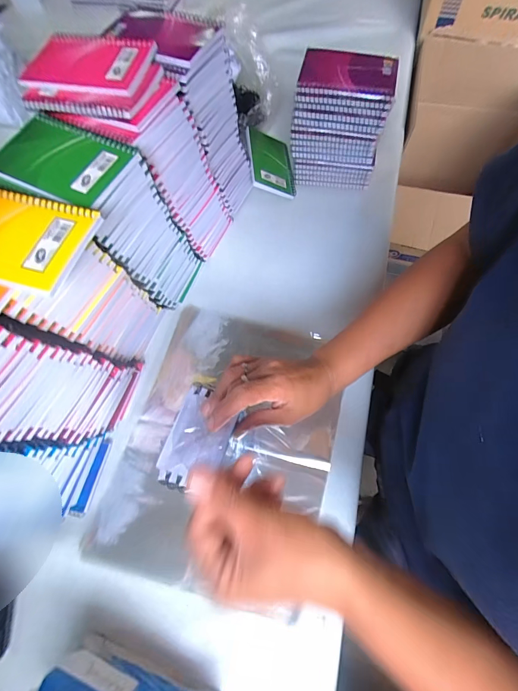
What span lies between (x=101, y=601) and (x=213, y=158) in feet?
1.858

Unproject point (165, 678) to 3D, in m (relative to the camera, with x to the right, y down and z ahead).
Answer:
(-0.092, 0.333, 0.356)

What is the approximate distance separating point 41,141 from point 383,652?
502 mm

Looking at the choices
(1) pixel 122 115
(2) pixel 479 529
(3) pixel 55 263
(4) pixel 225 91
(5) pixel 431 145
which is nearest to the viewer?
(2) pixel 479 529

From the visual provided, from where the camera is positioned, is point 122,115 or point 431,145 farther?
point 431,145

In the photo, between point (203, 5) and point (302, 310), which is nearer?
point (302, 310)

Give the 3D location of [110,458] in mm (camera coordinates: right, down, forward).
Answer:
(-189, 145, 452)

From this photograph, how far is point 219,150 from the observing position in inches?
18.58

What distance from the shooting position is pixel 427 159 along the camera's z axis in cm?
88.2

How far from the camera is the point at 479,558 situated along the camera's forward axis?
0.206 meters

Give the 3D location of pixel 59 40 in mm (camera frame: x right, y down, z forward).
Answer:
(-224, -347, 380)

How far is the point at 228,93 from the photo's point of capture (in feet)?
1.421

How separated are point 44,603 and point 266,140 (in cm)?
72.9

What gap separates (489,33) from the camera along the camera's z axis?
0.623 metres

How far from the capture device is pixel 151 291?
1.490ft

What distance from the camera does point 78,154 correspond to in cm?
32.8

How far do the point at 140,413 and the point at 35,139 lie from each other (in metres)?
0.332

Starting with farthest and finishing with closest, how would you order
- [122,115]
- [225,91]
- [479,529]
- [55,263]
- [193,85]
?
[225,91]
[193,85]
[122,115]
[55,263]
[479,529]

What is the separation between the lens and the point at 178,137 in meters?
0.381

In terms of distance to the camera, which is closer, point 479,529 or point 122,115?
point 479,529

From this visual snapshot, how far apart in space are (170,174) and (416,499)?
433 millimetres

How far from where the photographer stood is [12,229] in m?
0.283

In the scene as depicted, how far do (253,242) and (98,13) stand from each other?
2.766 feet
